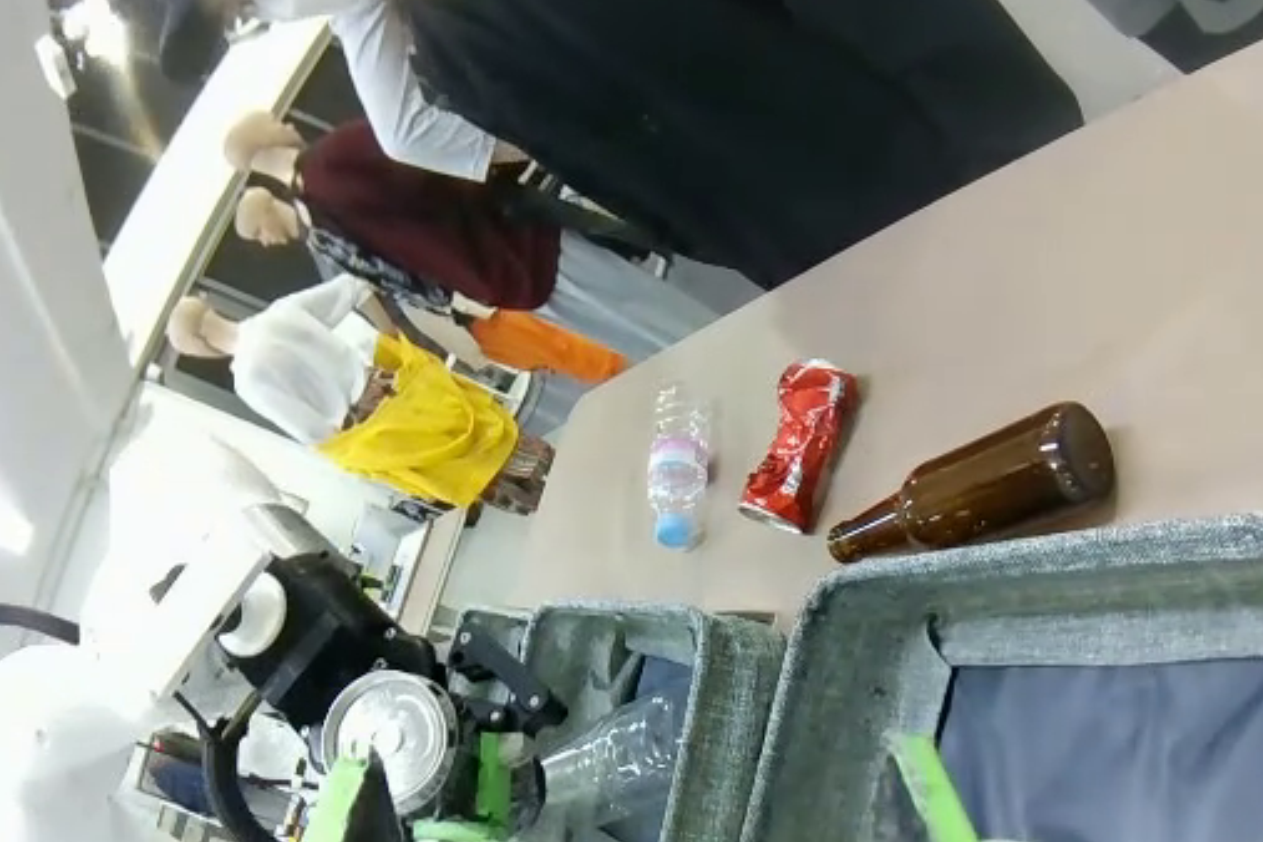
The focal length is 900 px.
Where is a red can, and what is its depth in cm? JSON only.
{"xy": [783, 489], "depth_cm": 63.5}
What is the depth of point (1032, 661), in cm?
40.7
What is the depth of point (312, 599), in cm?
39.5
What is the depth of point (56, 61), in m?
2.550
